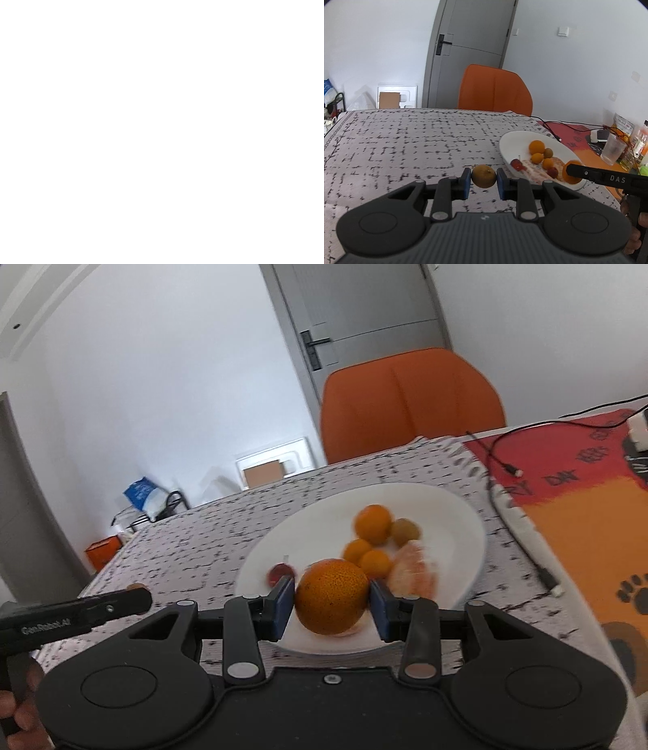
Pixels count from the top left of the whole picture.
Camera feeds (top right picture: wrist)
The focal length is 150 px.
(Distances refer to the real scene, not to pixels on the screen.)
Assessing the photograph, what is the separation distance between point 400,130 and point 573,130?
2.308ft

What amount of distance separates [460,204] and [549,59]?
1.250 metres

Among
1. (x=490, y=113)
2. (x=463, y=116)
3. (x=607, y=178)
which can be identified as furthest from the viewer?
(x=490, y=113)

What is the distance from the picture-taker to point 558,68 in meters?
0.980

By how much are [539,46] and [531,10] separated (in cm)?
49.5

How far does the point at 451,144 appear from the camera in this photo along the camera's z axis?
31.5 centimetres

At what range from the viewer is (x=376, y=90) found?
1278 mm

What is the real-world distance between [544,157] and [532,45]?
4.225 ft

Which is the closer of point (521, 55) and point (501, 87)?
point (501, 87)

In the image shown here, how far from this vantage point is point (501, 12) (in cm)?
132.2

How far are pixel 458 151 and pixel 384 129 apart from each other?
19.1cm

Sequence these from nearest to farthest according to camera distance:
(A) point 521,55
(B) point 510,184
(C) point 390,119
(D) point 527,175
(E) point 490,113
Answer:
(B) point 510,184, (D) point 527,175, (C) point 390,119, (E) point 490,113, (A) point 521,55

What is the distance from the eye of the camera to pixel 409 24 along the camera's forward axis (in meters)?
1.066

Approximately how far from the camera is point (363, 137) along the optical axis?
0.843 ft

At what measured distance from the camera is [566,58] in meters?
0.887

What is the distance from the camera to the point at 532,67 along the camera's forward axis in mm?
1244

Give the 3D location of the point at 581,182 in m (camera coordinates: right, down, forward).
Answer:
(0.185, 0.090, 0.236)

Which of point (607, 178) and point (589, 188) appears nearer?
point (607, 178)

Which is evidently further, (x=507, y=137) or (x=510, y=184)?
(x=507, y=137)

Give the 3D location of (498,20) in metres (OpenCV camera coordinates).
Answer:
(0.157, -1.329, 1.366)

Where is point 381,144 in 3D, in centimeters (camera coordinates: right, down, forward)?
(-21.0, 1.9, 25.4)

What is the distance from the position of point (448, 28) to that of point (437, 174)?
1580mm

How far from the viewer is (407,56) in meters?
1.250
